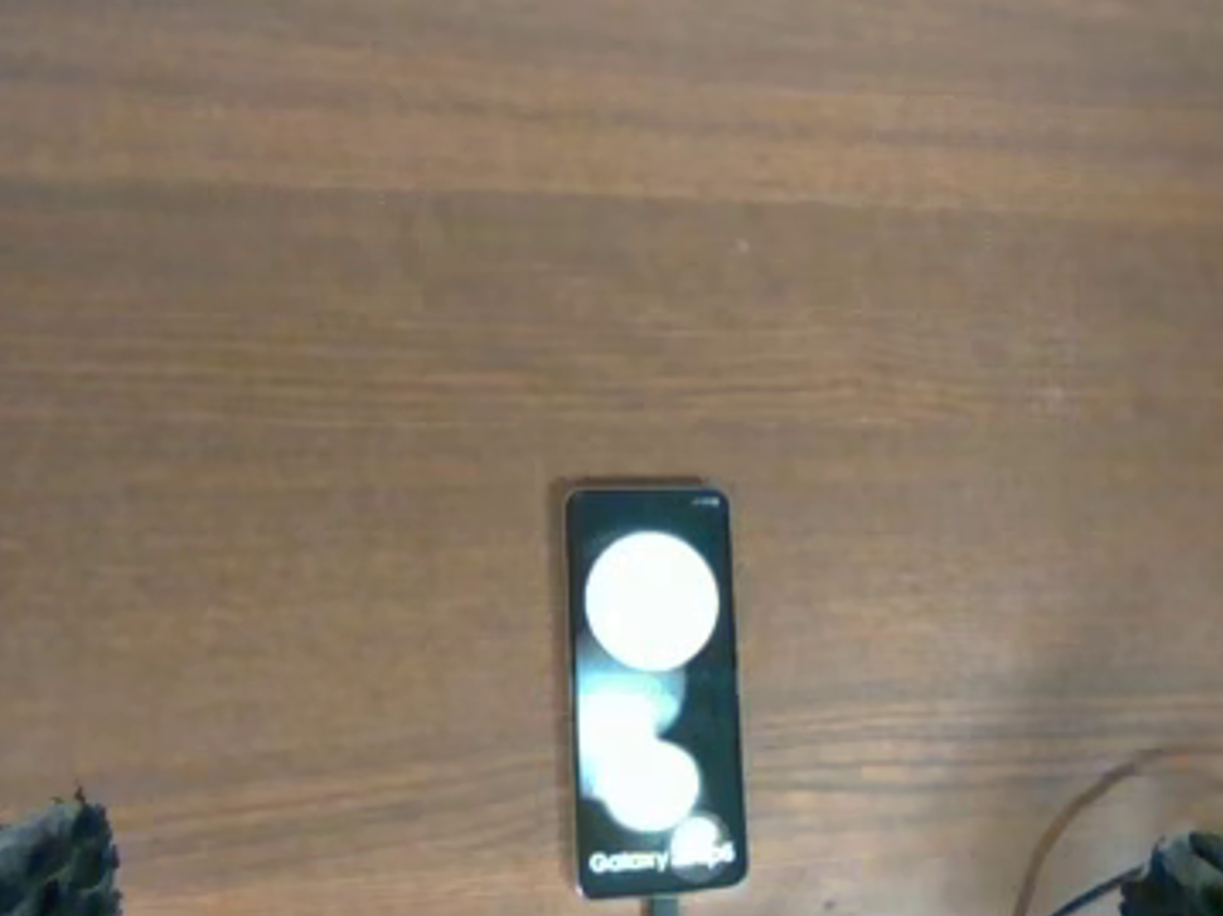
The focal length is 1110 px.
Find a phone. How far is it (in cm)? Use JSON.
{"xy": [655, 699], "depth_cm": 45.5}
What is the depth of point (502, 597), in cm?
45.4
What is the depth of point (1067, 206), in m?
0.558
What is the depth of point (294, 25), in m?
0.478
